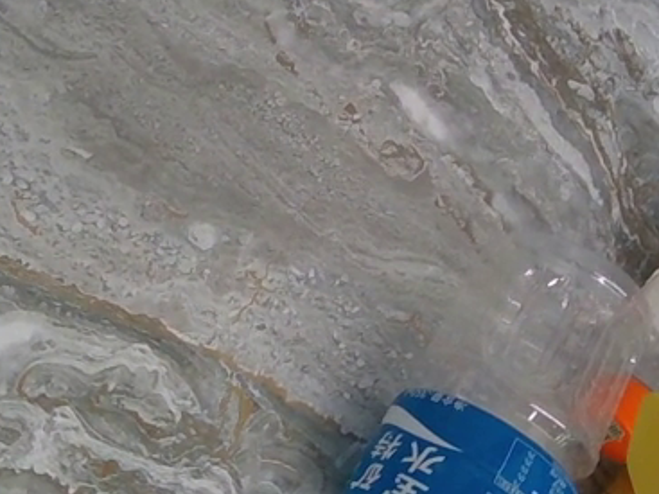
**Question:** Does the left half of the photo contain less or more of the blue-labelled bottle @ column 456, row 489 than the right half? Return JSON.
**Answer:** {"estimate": "less"}

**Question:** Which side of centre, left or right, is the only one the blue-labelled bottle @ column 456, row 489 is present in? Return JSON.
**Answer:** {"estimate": "right"}

